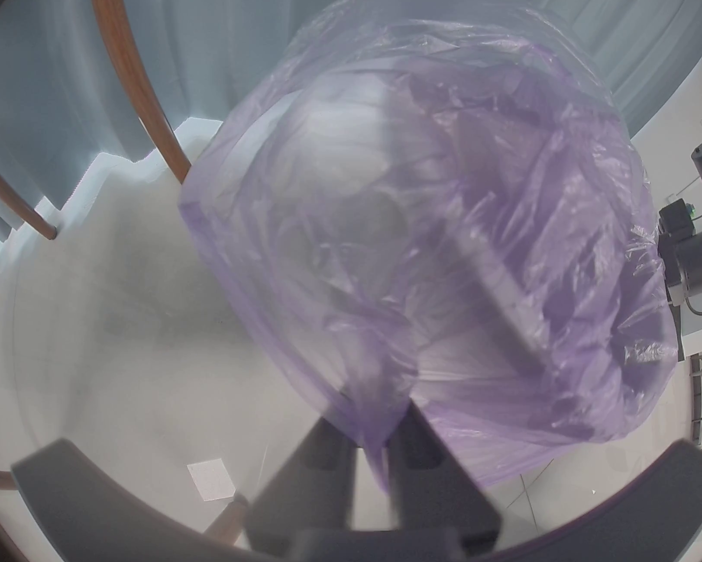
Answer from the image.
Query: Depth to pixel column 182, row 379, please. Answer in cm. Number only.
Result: 24.4
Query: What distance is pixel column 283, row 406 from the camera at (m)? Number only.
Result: 0.251
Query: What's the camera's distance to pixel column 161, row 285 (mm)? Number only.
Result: 273
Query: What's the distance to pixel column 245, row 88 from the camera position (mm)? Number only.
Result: 285
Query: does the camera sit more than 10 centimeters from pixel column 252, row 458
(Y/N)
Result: Y
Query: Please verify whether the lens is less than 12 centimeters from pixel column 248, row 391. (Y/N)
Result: N
